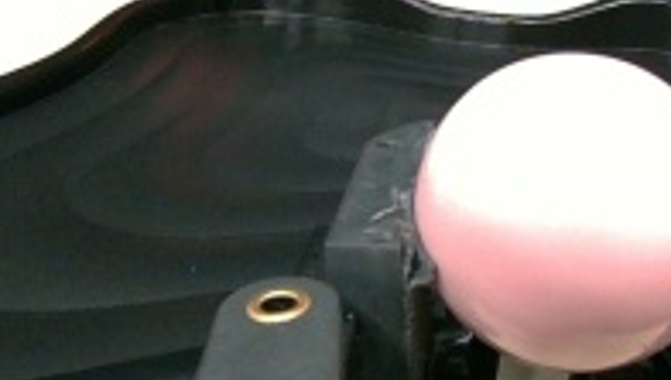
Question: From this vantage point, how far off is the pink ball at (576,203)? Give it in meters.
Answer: 0.071 m

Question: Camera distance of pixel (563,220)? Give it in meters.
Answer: 0.071 m

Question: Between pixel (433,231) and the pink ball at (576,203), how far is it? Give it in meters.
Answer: 0.016 m

